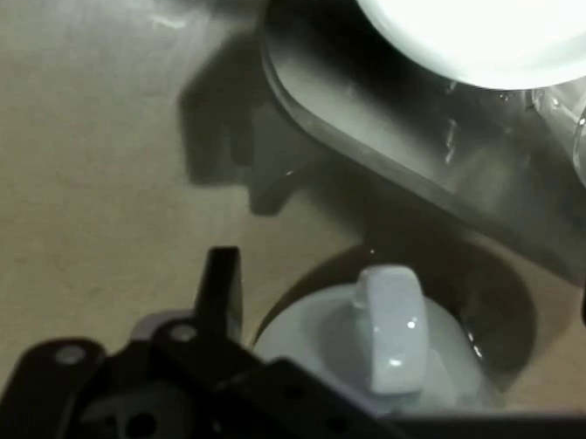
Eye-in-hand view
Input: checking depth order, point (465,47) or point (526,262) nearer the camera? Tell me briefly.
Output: Closer: point (526,262)
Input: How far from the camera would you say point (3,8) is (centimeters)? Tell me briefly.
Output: 16.4 centimetres or so.
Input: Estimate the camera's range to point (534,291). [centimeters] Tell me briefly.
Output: Approximately 21.5 centimetres.
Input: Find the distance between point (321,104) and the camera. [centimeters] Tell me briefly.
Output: About 21.1 centimetres from the camera.
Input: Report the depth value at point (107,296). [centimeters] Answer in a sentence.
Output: I'd say 21.3 centimetres.
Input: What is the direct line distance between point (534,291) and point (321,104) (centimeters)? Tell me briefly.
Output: Straight line: 9.5 centimetres.
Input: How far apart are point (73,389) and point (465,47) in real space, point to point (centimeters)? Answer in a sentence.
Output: I'd say 23.5 centimetres.
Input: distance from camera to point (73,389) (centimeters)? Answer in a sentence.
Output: That's 9.9 centimetres.
